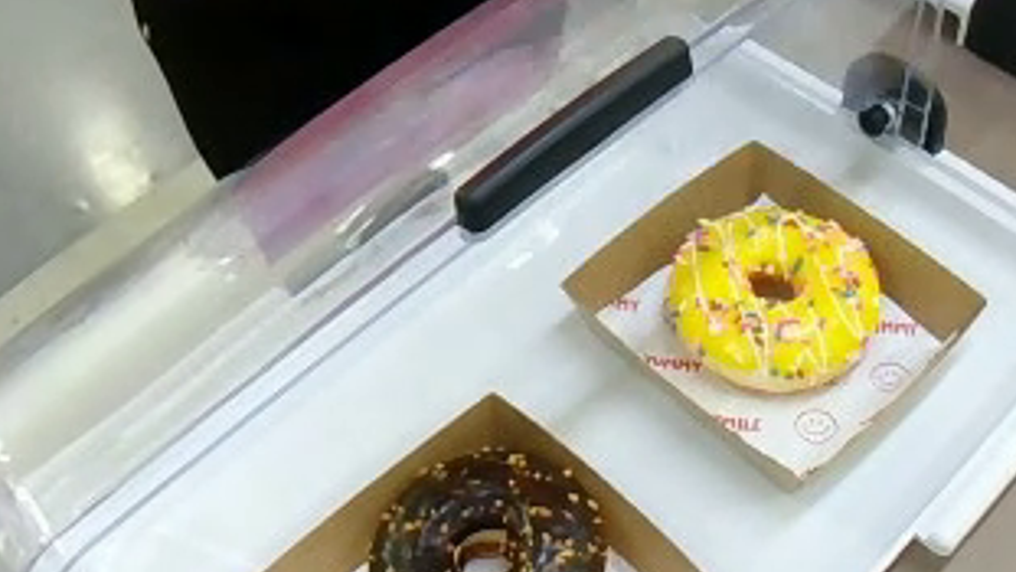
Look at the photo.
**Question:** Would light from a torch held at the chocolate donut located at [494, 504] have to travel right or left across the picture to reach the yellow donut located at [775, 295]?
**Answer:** right

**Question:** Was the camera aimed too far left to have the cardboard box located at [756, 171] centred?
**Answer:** yes

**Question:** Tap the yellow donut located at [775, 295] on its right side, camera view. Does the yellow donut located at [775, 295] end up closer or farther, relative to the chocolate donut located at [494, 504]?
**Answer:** closer

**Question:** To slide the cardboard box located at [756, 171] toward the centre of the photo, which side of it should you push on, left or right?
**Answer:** right

